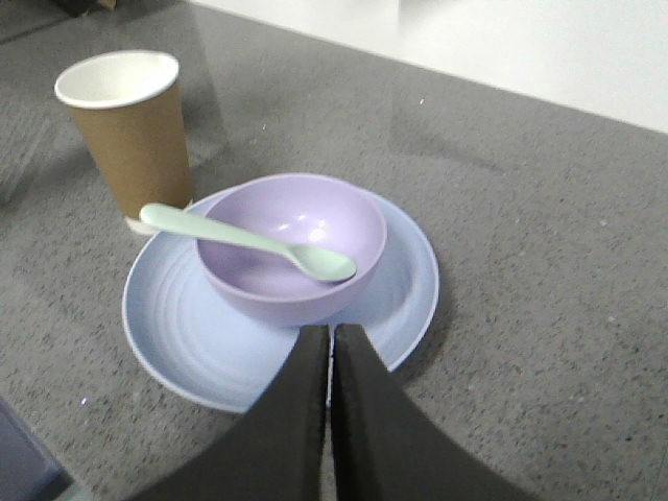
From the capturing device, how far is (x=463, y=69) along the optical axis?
2.194ft

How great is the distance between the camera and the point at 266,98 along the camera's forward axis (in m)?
0.651

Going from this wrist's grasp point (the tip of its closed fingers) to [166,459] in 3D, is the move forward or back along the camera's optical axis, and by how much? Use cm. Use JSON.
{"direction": "forward", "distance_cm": 18.1}

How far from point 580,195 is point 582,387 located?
214 mm

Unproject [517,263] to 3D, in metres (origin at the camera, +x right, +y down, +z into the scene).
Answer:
(0.148, 0.025, 0.415)

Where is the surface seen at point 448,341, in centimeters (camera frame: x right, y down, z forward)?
(8.1, 7.6, 35.8)

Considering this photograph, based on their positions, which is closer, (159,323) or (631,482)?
(631,482)

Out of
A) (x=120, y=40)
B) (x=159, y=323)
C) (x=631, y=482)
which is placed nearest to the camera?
(x=631, y=482)

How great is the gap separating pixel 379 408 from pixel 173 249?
1.159 feet

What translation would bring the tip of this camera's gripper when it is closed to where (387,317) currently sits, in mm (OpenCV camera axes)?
(40, 31, 247)

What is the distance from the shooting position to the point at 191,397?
0.299 m

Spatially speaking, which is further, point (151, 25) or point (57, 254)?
point (151, 25)

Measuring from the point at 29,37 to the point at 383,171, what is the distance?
2.169 feet

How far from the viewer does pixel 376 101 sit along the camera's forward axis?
63.6 centimetres

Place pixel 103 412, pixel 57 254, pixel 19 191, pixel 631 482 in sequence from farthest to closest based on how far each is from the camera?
pixel 19 191 → pixel 57 254 → pixel 103 412 → pixel 631 482

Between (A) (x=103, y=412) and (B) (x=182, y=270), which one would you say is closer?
(A) (x=103, y=412)

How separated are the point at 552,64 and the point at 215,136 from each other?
0.392 m

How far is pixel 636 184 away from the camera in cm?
49.4

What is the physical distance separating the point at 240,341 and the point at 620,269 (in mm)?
297

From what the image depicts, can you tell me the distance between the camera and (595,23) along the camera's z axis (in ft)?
1.791

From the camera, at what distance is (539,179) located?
1.651ft

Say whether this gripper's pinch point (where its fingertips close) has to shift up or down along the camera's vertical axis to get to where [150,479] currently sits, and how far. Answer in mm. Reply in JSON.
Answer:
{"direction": "down", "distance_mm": 109}

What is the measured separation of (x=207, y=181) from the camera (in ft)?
1.693

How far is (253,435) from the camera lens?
73 millimetres

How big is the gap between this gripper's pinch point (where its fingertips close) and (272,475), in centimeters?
5.8

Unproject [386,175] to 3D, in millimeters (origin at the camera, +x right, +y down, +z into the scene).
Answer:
(55, -56, 514)
